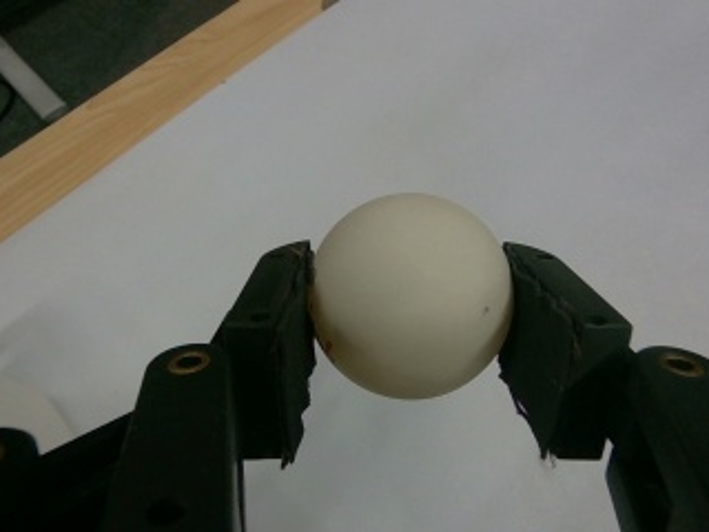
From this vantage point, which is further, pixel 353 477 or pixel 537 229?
pixel 537 229

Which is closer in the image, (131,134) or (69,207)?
(69,207)

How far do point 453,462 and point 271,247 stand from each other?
0.16m

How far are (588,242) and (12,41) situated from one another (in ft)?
5.79

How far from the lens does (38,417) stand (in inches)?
8.71

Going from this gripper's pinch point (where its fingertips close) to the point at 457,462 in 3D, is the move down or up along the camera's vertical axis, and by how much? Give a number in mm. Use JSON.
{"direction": "down", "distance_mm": 89}

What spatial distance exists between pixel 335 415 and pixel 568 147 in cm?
23.0

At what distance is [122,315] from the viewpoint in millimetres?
283

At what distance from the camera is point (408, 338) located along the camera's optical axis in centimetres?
7.3

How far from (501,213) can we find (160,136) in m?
0.24

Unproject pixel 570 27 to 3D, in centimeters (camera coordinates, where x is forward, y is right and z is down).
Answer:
(37.4, 17.0, -18.8)

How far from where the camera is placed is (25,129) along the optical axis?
1265mm

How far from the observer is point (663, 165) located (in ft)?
1.01

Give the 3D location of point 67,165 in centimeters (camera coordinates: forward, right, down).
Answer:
(37.2, -22.1, -7.8)

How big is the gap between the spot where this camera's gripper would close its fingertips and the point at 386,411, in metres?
0.15

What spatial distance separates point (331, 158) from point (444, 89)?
102 millimetres

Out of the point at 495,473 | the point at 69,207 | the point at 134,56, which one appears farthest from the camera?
the point at 134,56

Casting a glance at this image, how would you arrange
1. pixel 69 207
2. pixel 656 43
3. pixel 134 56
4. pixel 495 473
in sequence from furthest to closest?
pixel 134 56, pixel 656 43, pixel 69 207, pixel 495 473

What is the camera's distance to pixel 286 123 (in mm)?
347

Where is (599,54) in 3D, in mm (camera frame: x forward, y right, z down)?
(358, 185, -160)

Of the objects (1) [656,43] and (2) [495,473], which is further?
(1) [656,43]

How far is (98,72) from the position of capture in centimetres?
135.4

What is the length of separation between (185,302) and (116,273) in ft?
0.17

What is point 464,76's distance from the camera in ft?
1.17

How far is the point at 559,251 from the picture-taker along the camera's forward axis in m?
0.28

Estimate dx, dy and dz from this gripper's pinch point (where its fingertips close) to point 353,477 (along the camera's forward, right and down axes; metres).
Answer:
(0.121, -0.012, 0.096)

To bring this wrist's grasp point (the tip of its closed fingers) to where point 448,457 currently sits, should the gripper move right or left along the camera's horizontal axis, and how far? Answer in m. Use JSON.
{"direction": "right", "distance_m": 0.035}
